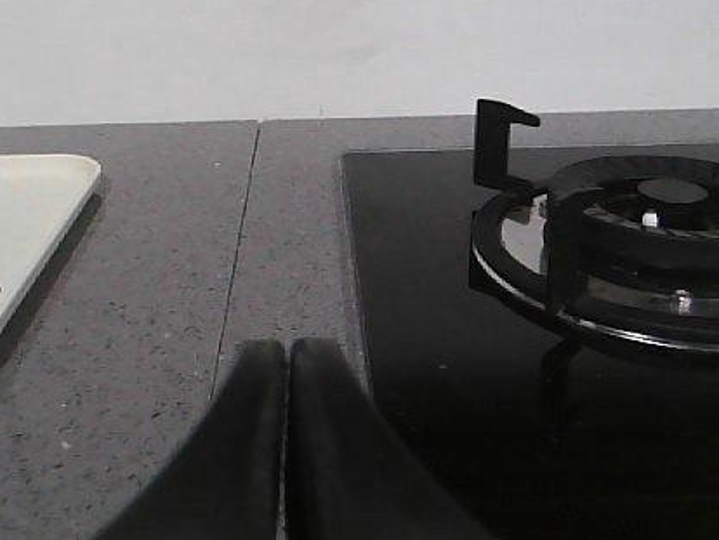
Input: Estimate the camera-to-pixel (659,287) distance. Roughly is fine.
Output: approximately 39cm
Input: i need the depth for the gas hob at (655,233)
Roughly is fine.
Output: approximately 39cm
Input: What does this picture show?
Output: A speckled grey countertop with a black gas hob on the right, part of a pale tray or board on the left, and dark gripper fingers at the bottom.
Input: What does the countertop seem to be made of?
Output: It seems to be made of speckled stone, such as granite or quartz.
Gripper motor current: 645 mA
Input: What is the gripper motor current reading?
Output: 645 mA
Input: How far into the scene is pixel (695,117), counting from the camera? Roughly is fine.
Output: approximately 69cm
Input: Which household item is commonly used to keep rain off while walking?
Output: An umbrella
